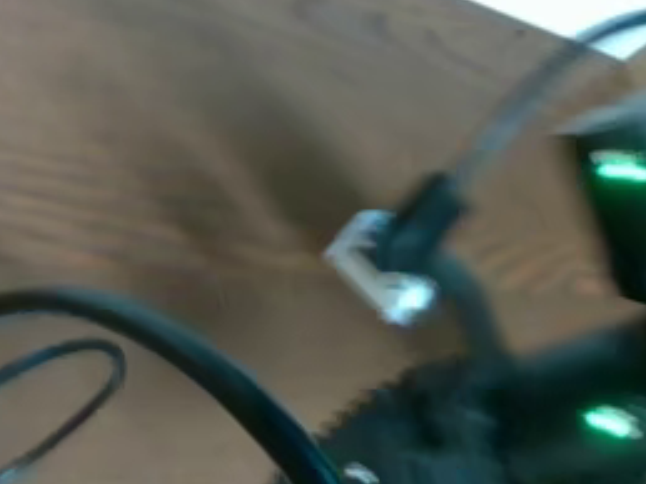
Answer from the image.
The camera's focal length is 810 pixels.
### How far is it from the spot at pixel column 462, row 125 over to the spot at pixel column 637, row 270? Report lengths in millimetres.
580 mm.

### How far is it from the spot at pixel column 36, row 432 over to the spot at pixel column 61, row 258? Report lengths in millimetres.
108 mm.

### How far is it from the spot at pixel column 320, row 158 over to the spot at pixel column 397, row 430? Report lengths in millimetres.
431 mm.

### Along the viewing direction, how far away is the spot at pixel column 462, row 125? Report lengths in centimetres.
80.6 cm.

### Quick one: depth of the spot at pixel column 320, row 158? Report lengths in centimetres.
66.8 cm.

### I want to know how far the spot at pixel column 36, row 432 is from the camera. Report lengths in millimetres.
450 mm.

